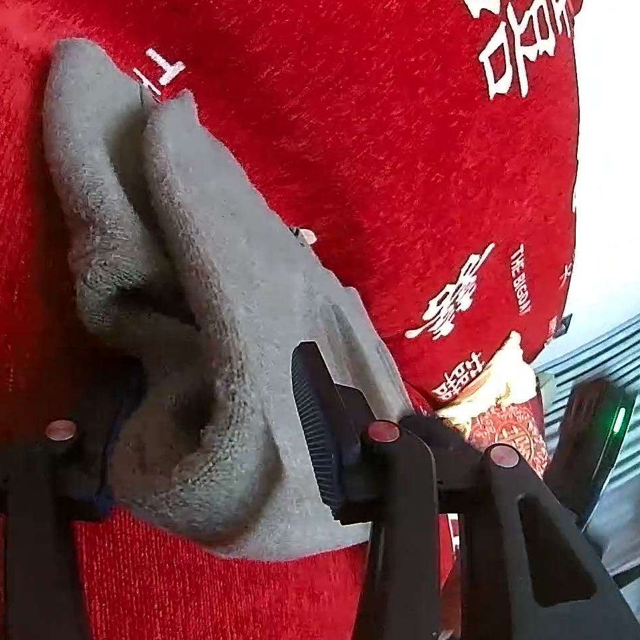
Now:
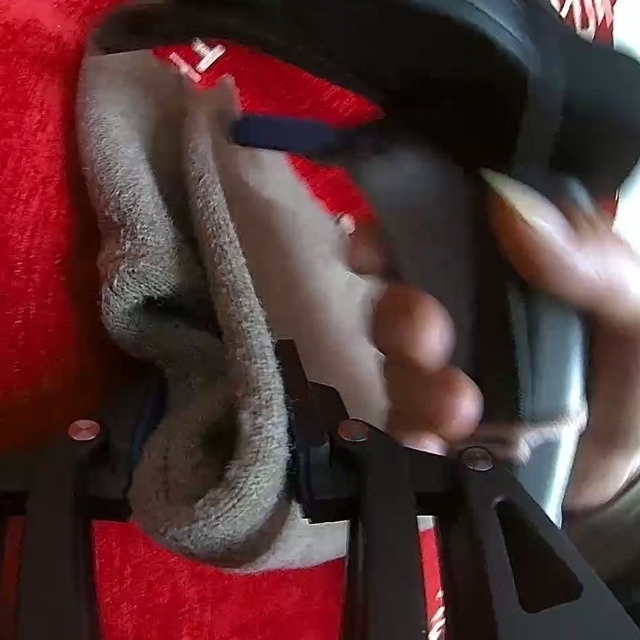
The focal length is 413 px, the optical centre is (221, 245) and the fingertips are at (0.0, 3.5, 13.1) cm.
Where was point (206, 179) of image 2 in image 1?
[169, 178]
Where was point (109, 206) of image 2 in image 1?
[77, 204]
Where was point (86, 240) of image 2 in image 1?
[52, 240]
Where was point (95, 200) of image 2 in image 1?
[63, 199]
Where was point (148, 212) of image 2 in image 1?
[115, 209]
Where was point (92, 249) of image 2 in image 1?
[61, 248]
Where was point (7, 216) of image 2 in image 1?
out of view
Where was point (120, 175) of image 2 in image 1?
[87, 175]
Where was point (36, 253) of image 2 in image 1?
[3, 253]
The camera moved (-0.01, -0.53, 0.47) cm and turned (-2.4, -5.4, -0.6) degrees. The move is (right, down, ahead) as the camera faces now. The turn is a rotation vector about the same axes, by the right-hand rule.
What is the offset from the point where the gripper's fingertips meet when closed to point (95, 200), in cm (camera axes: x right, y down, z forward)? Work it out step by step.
Same point in image 1: (63, 199)
Lens distortion: too large to triangulate
Estimated depth ≈ 12.5 cm
Right of the camera = (x − centre x) × depth / focal length = (95 − 221) × 12.5 / 413 = -3.8 cm
Down from the camera = (y − centre y) × depth / focal length = (200 − 245) × 12.5 / 413 = -1.4 cm
Offset = (right, down, depth) − fingertips = (-3.8, -1.4, 12.5) − (0.0, 3.5, 13.1) = (-3.8, -4.9, -0.6) cm
If I closed now, would that point be between the fingertips? no
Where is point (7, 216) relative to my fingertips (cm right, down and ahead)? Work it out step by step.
Same point in image 1: out of view, so can't triangulate
Estimated depth ≈ 11.4 cm
Right of the camera ≈ -6.5 cm
Down from the camera ≈ -0.9 cm
Offset = (right, down, depth) − fingertips = (-6.5, -0.9, 11.4) − (0.0, 3.5, 13.1) = (-6.5, -4.4, -1.7) cm
If I closed now, would that point be between the fingertips? no
